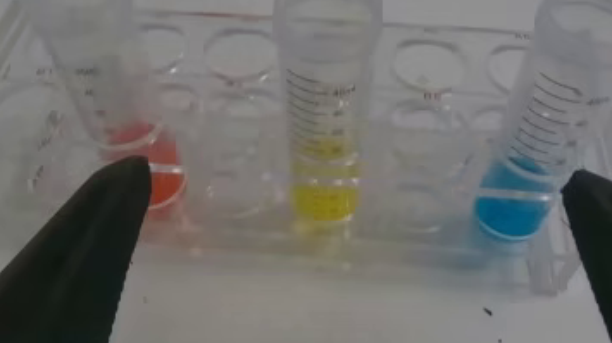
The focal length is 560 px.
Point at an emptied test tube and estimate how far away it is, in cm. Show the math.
Position in the image: (595, 19)
Endpoints: (513, 84), (593, 132)
Size in the image = √((593 − 513)² + (132 − 84)²) = 93 px
Physical size ≈ 2.8 cm
Distance = focal length × physical size ÷ size in the image = 560 × 2.8 ÷ 93 = 16.9 cm
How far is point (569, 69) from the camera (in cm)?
15.6
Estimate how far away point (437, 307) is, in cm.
23.2
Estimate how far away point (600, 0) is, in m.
0.16
